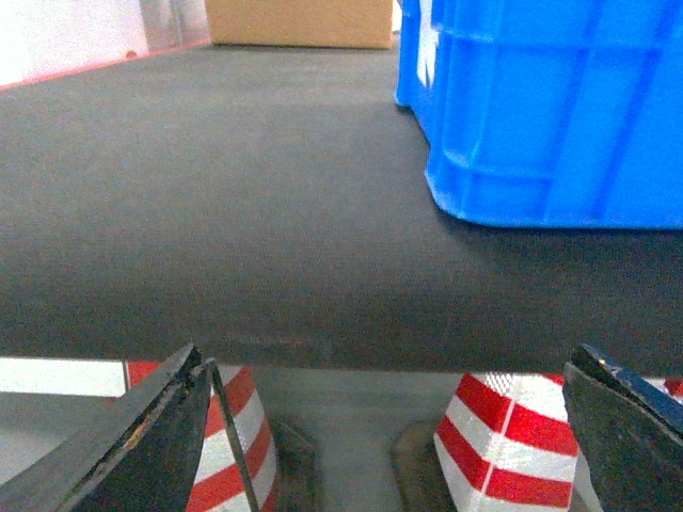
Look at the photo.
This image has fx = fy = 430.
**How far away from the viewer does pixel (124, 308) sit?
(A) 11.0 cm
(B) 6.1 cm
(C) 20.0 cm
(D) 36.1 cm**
(C)

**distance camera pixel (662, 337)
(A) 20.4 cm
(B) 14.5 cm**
(A)

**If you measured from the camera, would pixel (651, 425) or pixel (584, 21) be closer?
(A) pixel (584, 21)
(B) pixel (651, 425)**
(B)

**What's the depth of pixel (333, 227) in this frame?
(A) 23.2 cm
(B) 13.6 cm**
(A)

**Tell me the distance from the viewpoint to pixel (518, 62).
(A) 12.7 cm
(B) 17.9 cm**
(B)

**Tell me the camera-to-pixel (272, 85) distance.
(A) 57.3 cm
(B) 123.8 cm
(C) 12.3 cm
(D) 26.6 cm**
(A)

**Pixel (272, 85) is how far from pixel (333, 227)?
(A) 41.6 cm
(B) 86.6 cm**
(A)

